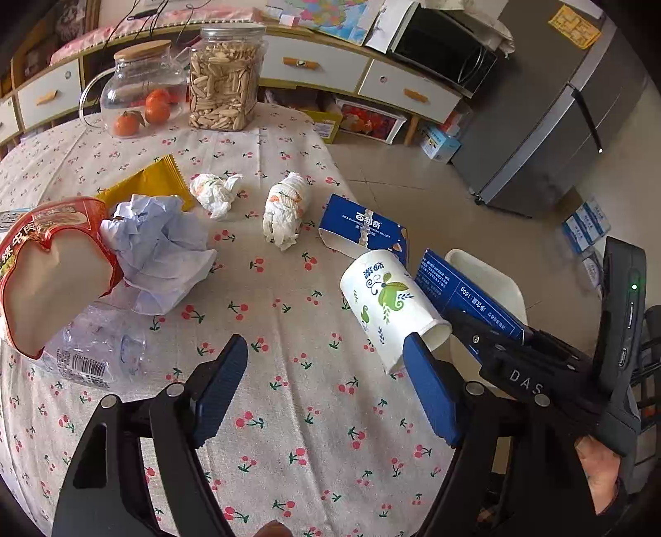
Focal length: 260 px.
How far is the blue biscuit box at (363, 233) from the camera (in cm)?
26.0
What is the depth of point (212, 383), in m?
0.076
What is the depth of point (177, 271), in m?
0.148
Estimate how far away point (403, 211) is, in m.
0.828
